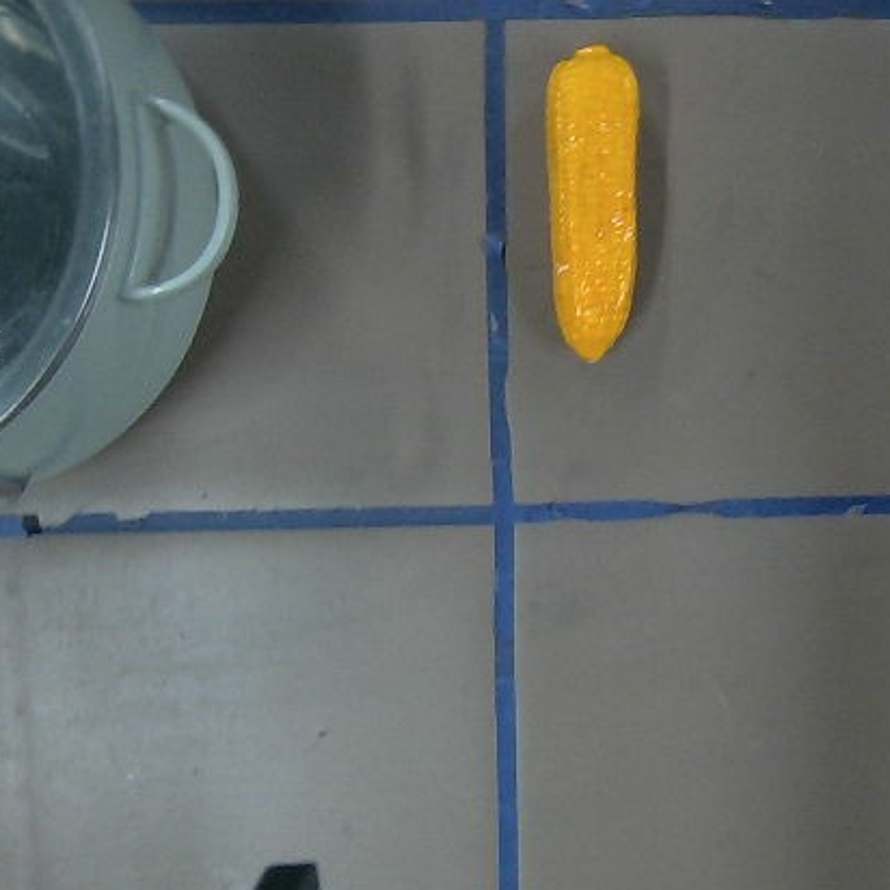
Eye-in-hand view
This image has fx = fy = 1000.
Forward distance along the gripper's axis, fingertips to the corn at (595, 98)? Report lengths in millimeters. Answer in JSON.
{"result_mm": 300}
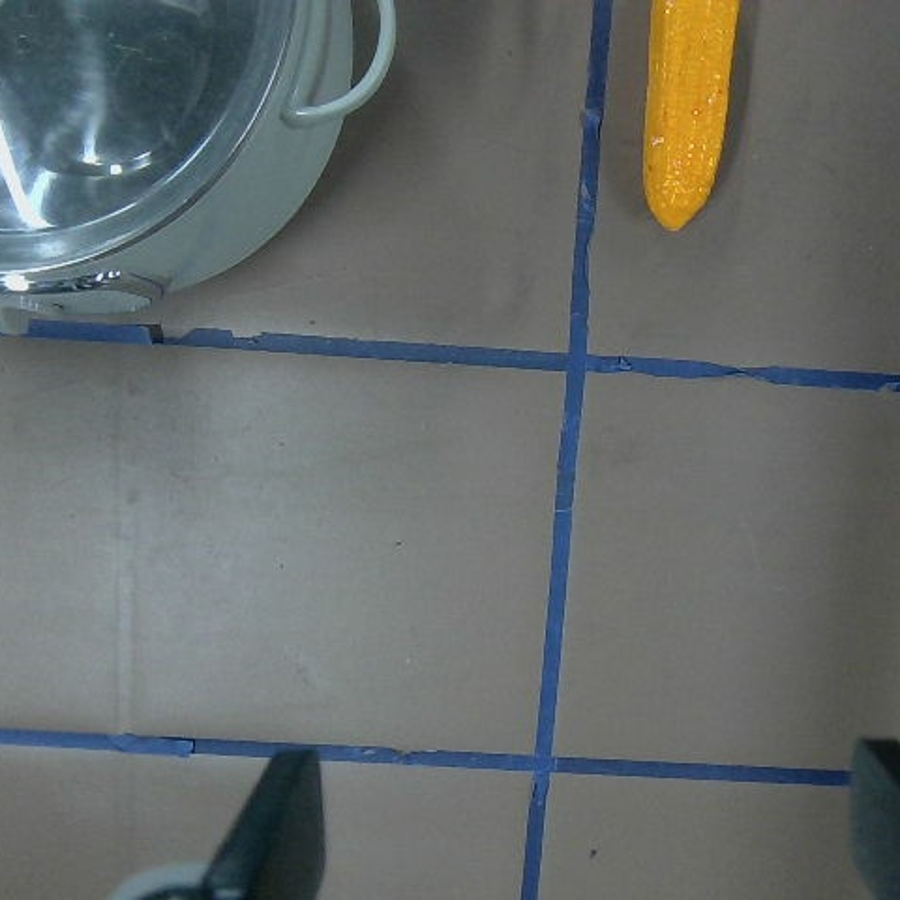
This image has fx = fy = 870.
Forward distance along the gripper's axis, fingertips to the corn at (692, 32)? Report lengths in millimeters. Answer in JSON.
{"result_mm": 284}
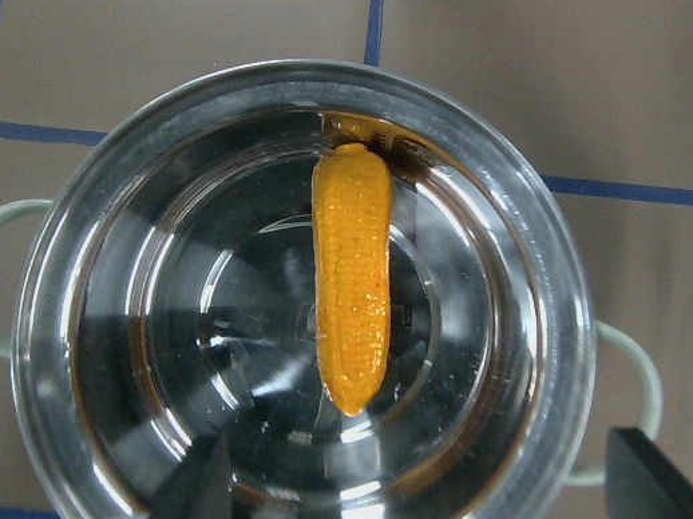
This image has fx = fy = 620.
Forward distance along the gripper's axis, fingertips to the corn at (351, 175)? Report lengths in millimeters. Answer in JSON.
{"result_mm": 141}
